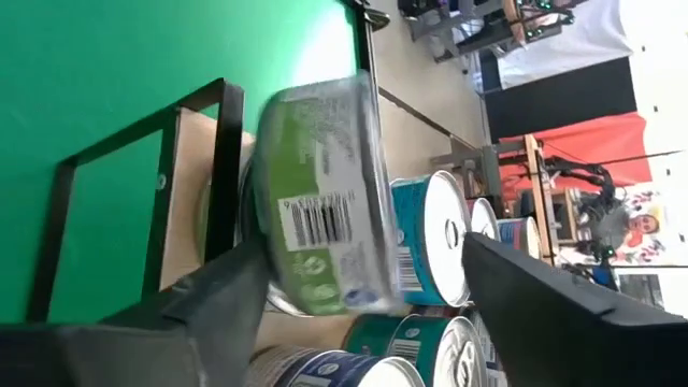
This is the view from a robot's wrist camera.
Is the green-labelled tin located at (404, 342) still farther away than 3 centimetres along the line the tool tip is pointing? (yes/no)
yes
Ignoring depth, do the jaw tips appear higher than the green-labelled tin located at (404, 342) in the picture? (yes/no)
Yes.
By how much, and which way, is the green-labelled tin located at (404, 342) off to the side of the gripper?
2.4 centimetres to the right.
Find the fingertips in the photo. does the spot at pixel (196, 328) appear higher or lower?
In the photo, the spot at pixel (196, 328) appears lower than the fingertips.
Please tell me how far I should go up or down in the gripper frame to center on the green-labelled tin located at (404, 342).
Jog 9.3 centimetres down.
